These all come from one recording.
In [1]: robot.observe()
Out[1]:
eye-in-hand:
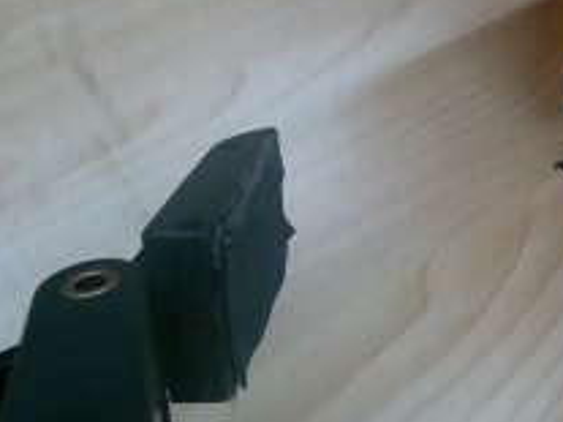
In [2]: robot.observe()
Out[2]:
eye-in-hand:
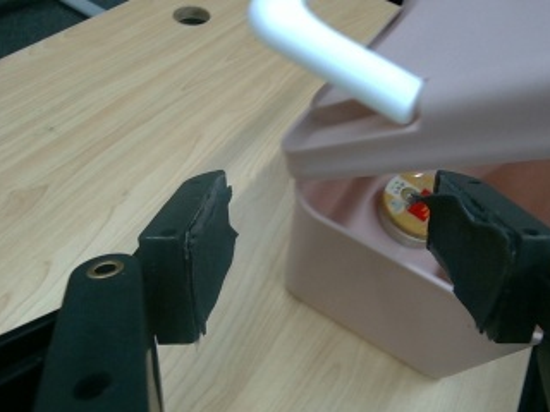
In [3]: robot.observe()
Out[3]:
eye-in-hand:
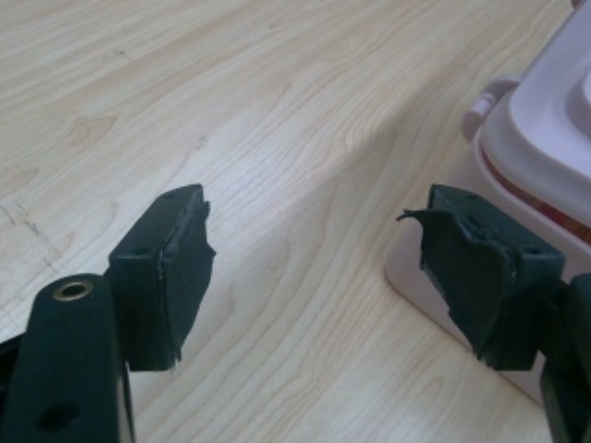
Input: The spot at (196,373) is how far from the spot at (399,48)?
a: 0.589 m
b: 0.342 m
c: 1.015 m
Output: b
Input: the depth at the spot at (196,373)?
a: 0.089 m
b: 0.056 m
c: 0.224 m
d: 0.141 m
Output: c
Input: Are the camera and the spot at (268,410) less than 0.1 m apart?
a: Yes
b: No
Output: b
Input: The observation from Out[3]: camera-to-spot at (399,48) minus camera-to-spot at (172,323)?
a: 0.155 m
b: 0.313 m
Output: b
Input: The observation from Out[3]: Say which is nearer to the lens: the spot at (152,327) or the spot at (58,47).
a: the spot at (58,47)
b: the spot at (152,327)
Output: b
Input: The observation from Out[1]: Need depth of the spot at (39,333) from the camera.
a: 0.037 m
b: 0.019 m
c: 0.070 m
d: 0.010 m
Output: c
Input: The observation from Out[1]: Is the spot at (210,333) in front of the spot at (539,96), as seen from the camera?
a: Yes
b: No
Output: a
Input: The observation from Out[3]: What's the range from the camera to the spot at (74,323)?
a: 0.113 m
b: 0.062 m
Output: b
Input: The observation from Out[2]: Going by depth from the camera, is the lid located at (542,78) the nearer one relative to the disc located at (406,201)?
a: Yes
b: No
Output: a
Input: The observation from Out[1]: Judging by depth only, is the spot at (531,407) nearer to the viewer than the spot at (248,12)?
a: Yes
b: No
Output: a
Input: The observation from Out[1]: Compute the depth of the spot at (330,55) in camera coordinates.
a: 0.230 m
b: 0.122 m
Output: a
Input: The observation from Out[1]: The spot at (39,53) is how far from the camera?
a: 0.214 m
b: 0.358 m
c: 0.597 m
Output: a
